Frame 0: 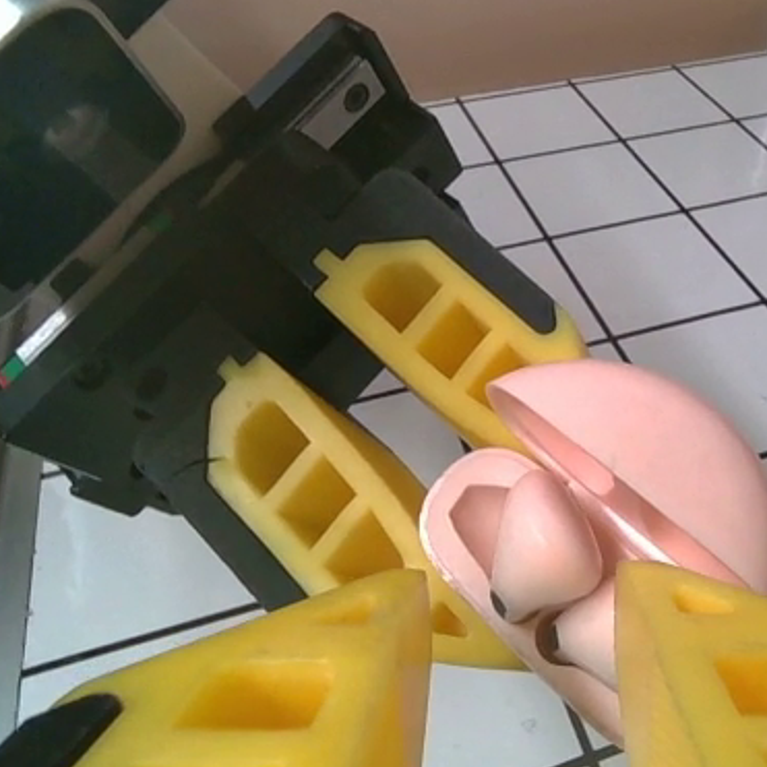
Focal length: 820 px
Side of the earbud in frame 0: right.
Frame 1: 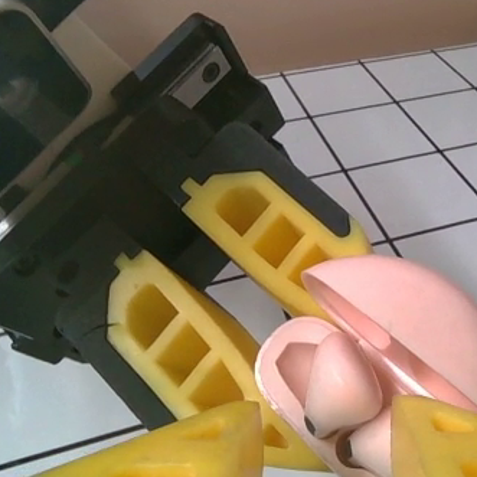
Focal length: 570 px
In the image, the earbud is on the right.
